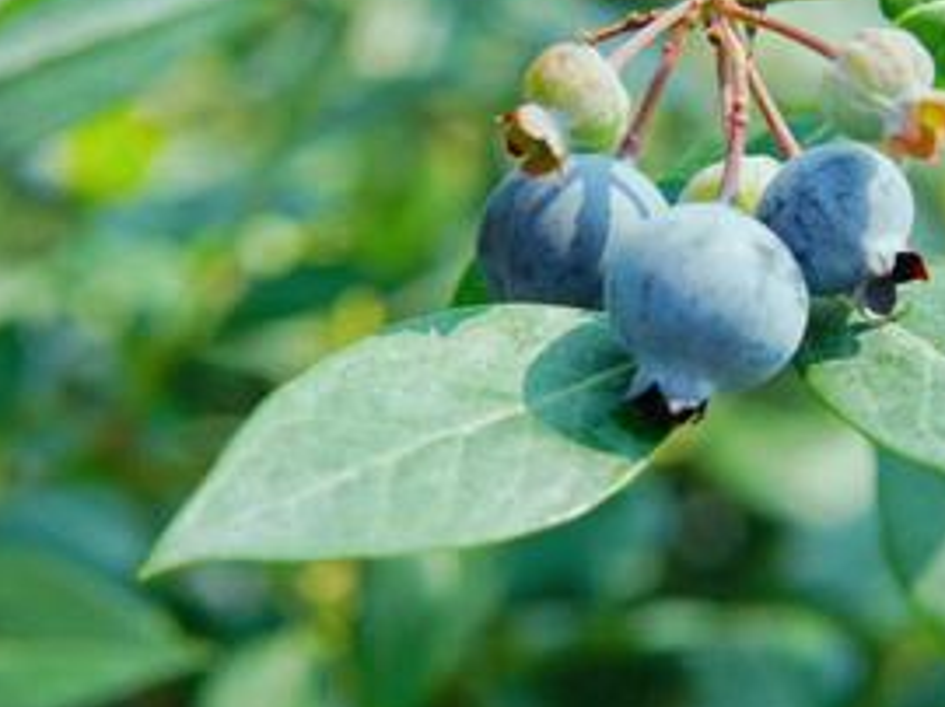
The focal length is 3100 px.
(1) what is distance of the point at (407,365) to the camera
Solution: 20.5 centimetres
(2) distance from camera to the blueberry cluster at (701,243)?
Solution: 19.7 centimetres
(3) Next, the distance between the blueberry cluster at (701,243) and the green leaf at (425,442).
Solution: 2.2 centimetres
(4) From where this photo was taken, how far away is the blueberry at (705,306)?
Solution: 19.6 centimetres
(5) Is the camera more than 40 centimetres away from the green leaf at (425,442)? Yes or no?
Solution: no
